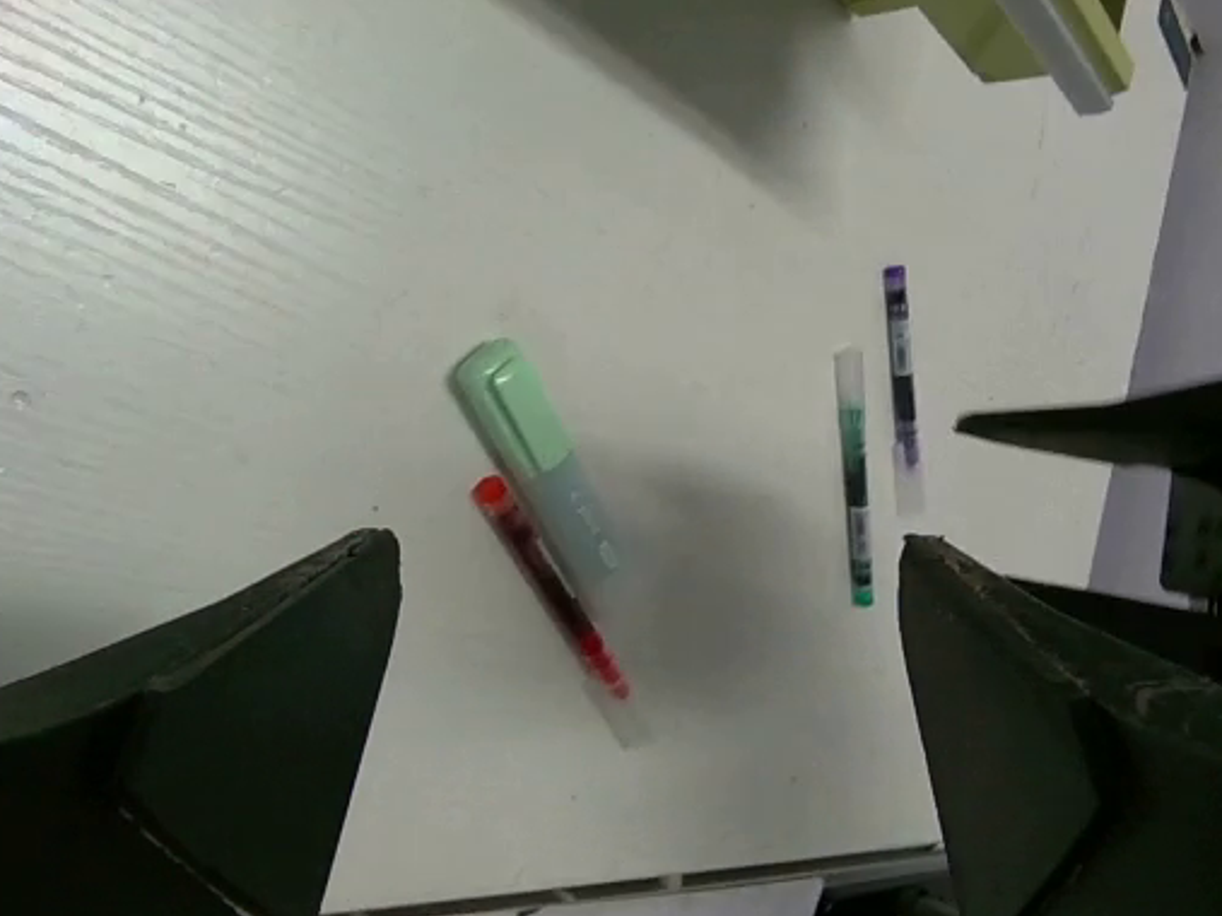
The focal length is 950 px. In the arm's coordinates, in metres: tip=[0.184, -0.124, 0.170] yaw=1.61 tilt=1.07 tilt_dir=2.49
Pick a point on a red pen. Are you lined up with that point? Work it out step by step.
Red pen: pixel (490, 492)
Spot straight below the gripper: (205, 454)
Offset right in the picture: about 0.090 m
Offset up in the picture: about -0.023 m
Picture right, in the arm's axes = (cos(yaw), sin(yaw)) = (cos(1.61), sin(1.61)) = (-0.039, 0.999)
Picture up, in the arm's axes = (-sin(yaw), cos(yaw)) = (-0.999, -0.039)
Move = offset right * picture right + offset up * picture up = 0.090 * (-0.039, 0.999) + (-0.023) * (-0.999, -0.039) = (0.019, 0.091) m
Goal = tip + move = (0.184, -0.124) + (0.019, 0.091) = (0.203, -0.033) m
Distance to move = sqrt(0.019^2 + 0.091^2) = 0.093 m
Lined up (within 0.02 m)? 0.093 >= 0.02, so no
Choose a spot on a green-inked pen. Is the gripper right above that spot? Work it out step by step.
Green-inked pen: pixel (849, 360)
Spot straight below the gripper: (205, 454)
Offset right in the picture: about 0.314 m
Offset up in the picture: about 0.014 m
Picture right, in the arm's axes = (cos(yaw), sin(yaw)) = (cos(1.61), sin(1.61)) = (-0.039, 0.999)
Picture up, in the arm's axes = (-sin(yaw), cos(yaw)) = (-0.999, -0.039)
Move = offset right * picture right + offset up * picture up = 0.314 * (-0.039, 0.999) + 0.014 * (-0.999, -0.039) = (-0.026, 0.313) m
Goal = tip + move = (0.184, -0.124) + (-0.026, 0.313) = (0.158, 0.189) m
Distance to move = sqrt((-0.026)^2 + 0.313^2) = 0.314 m
Lined up (within 0.02 m)? 0.314 >= 0.02, so no
